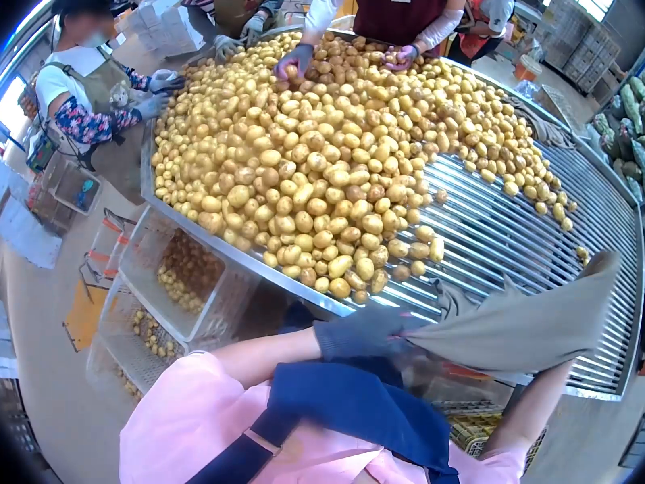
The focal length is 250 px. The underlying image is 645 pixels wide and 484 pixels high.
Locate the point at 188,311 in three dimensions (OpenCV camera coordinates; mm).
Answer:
(-611, 317, 984)

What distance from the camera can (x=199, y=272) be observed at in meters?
1.07

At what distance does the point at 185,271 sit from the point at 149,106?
776 mm

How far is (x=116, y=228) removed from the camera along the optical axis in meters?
0.80

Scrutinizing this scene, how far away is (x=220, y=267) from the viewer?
105.9 cm

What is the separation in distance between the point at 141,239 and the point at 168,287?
26.3 centimetres

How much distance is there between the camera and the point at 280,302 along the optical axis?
4.093ft

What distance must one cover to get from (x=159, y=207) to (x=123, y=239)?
429 mm

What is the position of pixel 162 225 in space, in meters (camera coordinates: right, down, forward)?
(-0.772, -0.074, 1.014)

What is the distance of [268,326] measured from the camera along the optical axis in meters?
1.37

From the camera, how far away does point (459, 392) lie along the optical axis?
3.818 feet

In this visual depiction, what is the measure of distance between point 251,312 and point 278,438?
3.683ft

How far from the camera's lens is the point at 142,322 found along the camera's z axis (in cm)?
98.3

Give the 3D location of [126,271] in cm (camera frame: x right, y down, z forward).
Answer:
(-86.2, 13.4, 83.3)

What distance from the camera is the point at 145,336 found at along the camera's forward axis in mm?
964

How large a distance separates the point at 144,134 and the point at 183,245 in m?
0.58

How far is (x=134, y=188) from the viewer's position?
0.73 m
